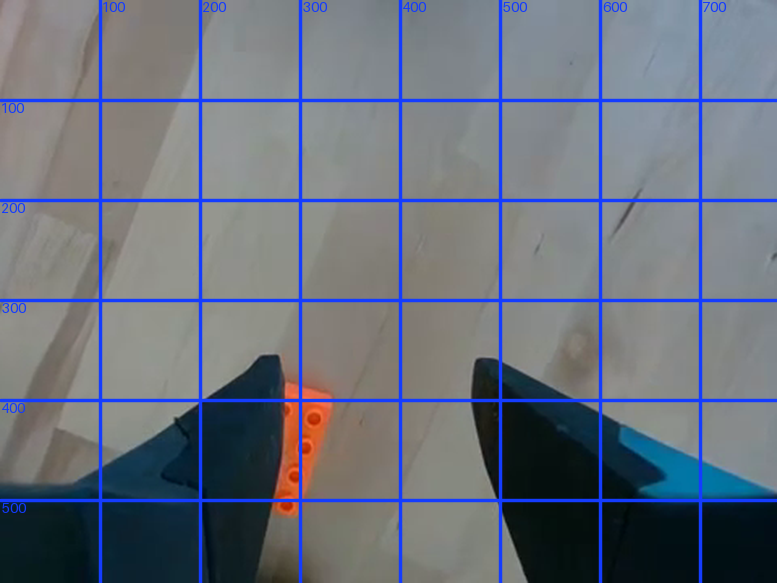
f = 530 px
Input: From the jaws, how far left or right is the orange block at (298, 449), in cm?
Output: Left: 2.6 cm
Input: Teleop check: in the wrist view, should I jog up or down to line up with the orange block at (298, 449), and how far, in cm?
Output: Down: 11.1 cm
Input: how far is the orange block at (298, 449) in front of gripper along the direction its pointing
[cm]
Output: 13.2 cm
